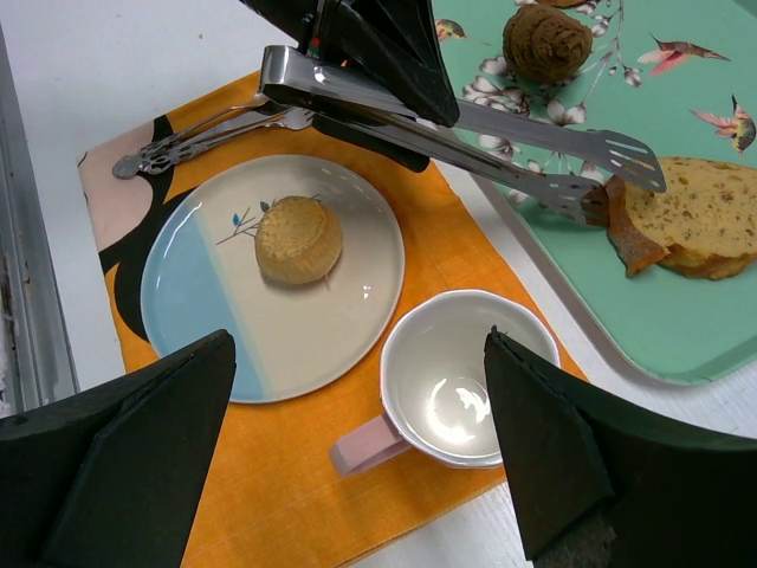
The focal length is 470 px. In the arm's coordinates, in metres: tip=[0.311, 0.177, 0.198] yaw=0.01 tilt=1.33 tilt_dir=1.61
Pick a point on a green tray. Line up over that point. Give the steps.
Green tray: pixel (684, 330)
Going straight down, the gripper lands at: (381, 393)
Offset right in the picture ≈ 0.198 m
Offset up in the picture ≈ 0.062 m
Picture right, in the arm's axes = (cos(yaw), sin(yaw)) = (cos(0.01), sin(0.01)) = (1.000, 0.010)
Picture up, in the arm's axes = (-sin(yaw), cos(yaw)) = (-0.010, 1.000)
Move = offset right * picture right + offset up * picture up = 0.198 * (1.000, 0.010) + 0.062 * (-0.010, 1.000) = (0.197, 0.064) m
Goal = tip + move = (0.311, 0.177) + (0.197, 0.064) = (0.508, 0.241) m
Length of the move = sqrt(0.197^2 + 0.064^2) = 0.207 m
Lined up before the move (within 0.02 m)? 0.207 >= 0.02, so no
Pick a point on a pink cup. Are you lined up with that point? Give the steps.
Pink cup: pixel (438, 411)
Going straight down, the gripper lands at: (381, 393)
Offset right in the picture ≈ 0.028 m
Offset up in the picture ≈ 0.010 m, ignoring height (the point only appears below the landing spot because of the viewpoint)
Picture right, in the arm's axes = (cos(yaw), sin(yaw)) = (cos(0.01), sin(0.01)) = (1.000, 0.010)
Picture up, in the arm's axes = (-sin(yaw), cos(yaw)) = (-0.010, 1.000)
Move = offset right * picture right + offset up * picture up = 0.028 * (1.000, 0.010) + 0.010 * (-0.010, 1.000) = (0.028, 0.010) m
Goal = tip + move = (0.311, 0.177) + (0.028, 0.010) = (0.339, 0.187) m
Length of the move = sqrt(0.028^2 + 0.010^2) = 0.030 m
Lined up (within 0.02 m)? 0.030 >= 0.02, so no
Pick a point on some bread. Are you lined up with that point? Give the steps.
Bread: pixel (298, 237)
Going straight down, the gripper lands at: (381, 393)
Offset right in the picture ≈ -0.066 m
Offset up in the picture ≈ 0.124 m
Picture right, in the arm's axes = (cos(yaw), sin(yaw)) = (cos(0.01), sin(0.01)) = (1.000, 0.010)
Picture up, in the arm's axes = (-sin(yaw), cos(yaw)) = (-0.010, 1.000)
Move = offset right * picture right + offset up * picture up = -0.066 * (1.000, 0.010) + 0.124 * (-0.010, 1.000) = (-0.067, 0.123) m
Goal = tip + move = (0.311, 0.177) + (-0.067, 0.123) = (0.244, 0.300) m
Length of the move = sqrt((-0.067)^2 + 0.123^2) = 0.140 m
Lined up (within 0.02 m)? 0.140 >= 0.02, so no
